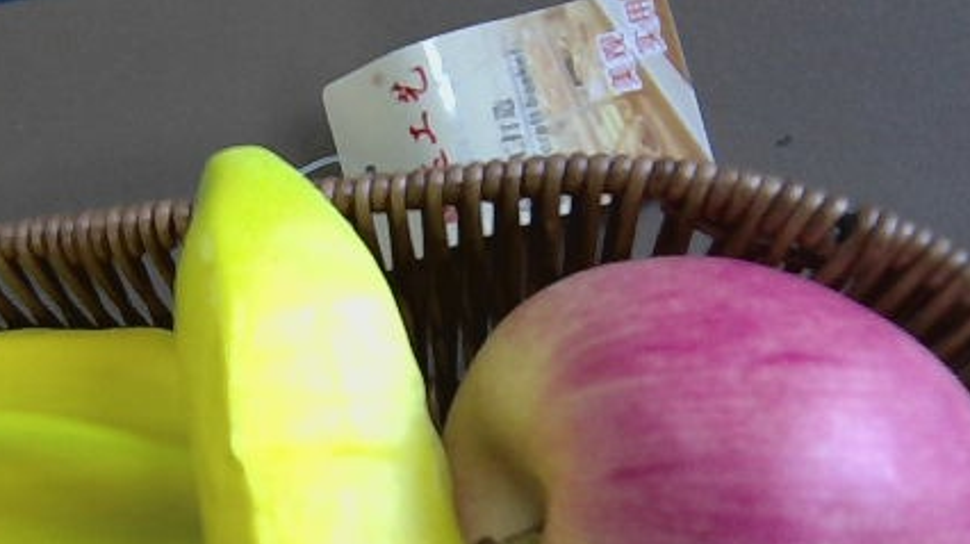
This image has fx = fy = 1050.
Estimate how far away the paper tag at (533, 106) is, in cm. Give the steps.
True size: about 7.2 cm
Edge pixels: (339, 155), (686, 68)
Apparent size = sqrt((686 - 339)^2 + (155 - 68)^2) = 358 px
Depth = focal length * true size / apparent size = 1050 * 7.2 / 358 = 21.1 cm
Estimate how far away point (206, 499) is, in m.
0.15
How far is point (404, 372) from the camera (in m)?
0.16
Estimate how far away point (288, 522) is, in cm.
14.1
